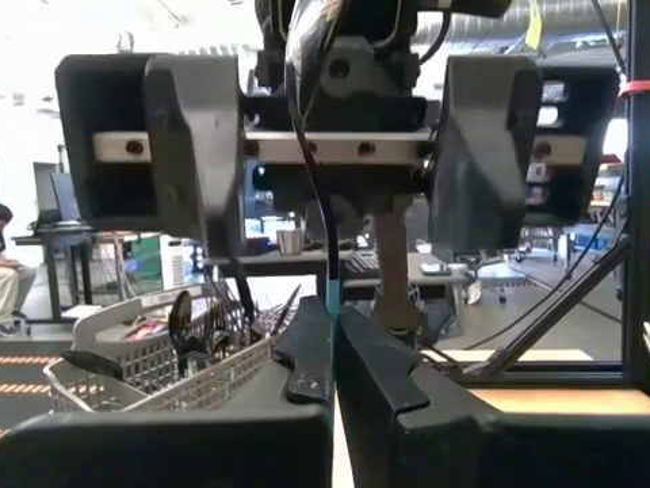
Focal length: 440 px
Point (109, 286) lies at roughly 4.2 meters from the camera.
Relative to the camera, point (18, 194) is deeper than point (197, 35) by 0.7 meters.
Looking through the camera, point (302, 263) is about 1.3 meters away.
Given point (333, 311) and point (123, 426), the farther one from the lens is point (333, 311).
